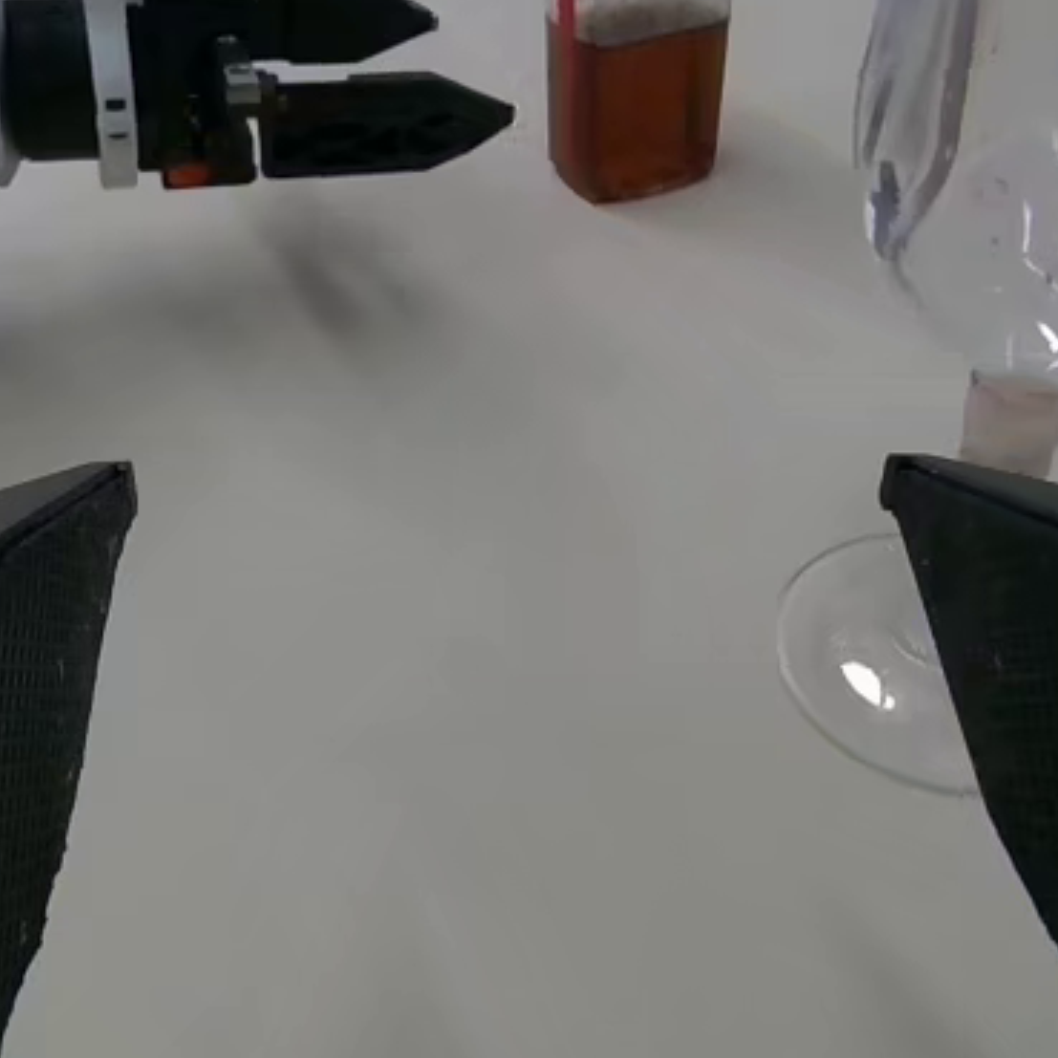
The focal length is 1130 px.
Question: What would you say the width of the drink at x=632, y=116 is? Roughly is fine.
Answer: That'd be about 6 centimeters.

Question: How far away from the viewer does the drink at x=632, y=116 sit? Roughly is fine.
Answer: It's about 38 centimeters away.

